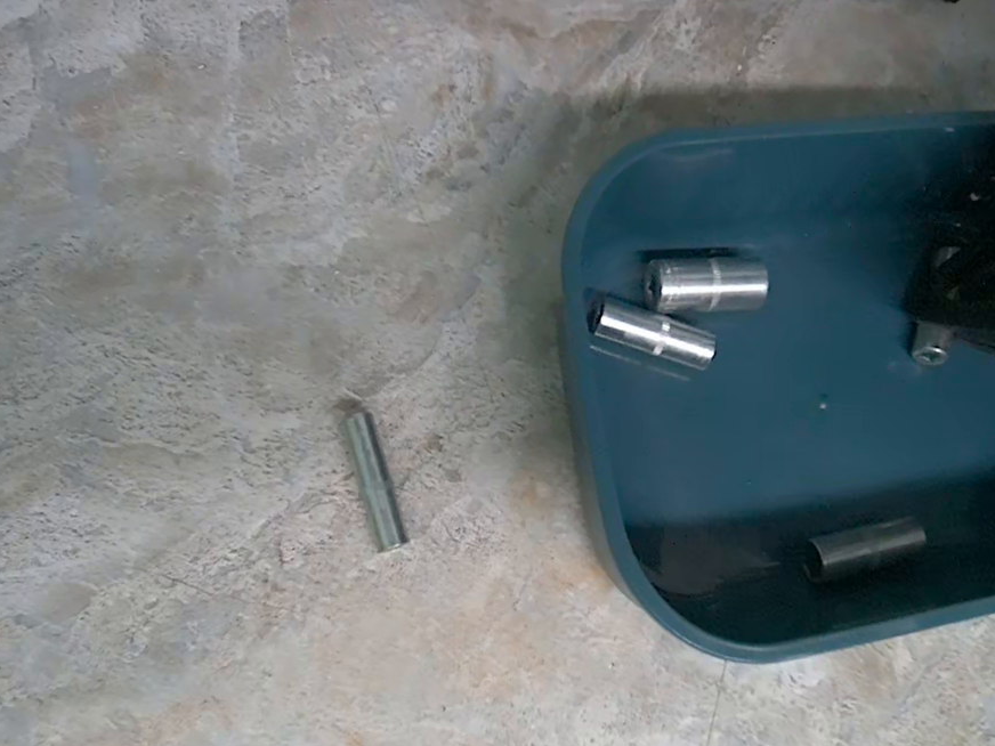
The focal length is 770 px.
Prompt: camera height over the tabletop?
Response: 285 millimetres

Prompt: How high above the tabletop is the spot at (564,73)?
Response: 0 millimetres

